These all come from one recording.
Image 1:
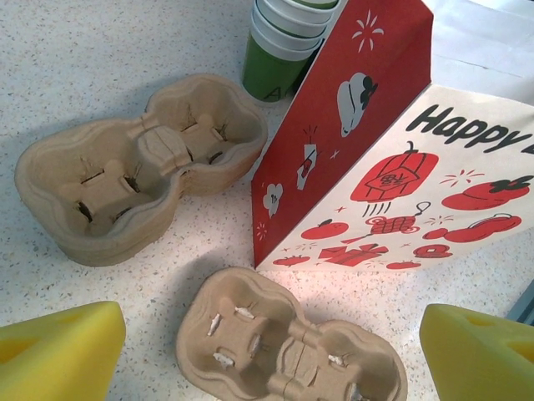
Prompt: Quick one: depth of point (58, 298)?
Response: Maybe 28.8 centimeters.

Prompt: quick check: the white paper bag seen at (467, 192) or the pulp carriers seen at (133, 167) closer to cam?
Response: That's the white paper bag.

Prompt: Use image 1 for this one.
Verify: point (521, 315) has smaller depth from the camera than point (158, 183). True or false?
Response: false

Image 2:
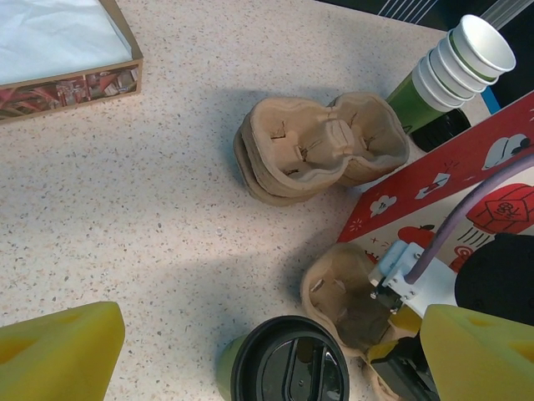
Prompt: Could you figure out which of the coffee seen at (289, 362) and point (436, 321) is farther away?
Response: The more distant is the coffee seen at (289, 362).

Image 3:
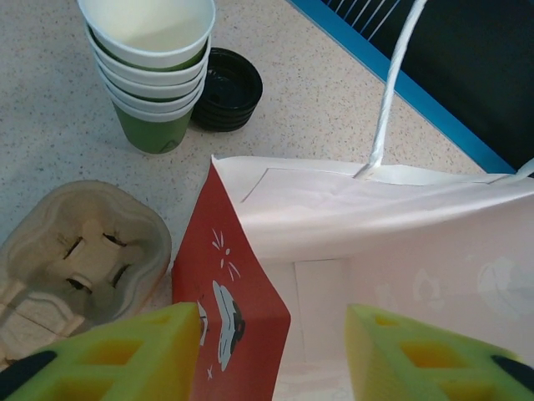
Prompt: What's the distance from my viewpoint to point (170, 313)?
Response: Depth: 8.1 centimeters.

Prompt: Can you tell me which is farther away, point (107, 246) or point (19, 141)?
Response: Point (19, 141) is farther.

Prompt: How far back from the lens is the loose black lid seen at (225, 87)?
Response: Close to 38.1 centimeters.

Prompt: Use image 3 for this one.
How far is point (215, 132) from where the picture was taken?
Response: 40.3 centimeters or so.

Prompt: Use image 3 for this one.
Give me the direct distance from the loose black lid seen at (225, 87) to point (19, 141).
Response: approx 22.4 centimeters

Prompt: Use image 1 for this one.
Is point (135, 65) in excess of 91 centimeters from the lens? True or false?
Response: false

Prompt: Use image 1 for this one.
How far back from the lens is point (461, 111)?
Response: Maybe 13.9 centimeters.

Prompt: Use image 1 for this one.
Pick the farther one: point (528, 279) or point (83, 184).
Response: Point (528, 279) is more distant.

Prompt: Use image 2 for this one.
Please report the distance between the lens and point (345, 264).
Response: Maybe 37.8 centimeters.

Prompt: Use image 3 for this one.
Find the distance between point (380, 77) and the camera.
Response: About 53.2 centimeters from the camera.

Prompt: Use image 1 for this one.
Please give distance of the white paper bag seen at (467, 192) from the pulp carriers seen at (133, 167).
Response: Looks like 26.0 centimeters.

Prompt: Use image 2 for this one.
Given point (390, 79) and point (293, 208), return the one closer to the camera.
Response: Should be point (293, 208).

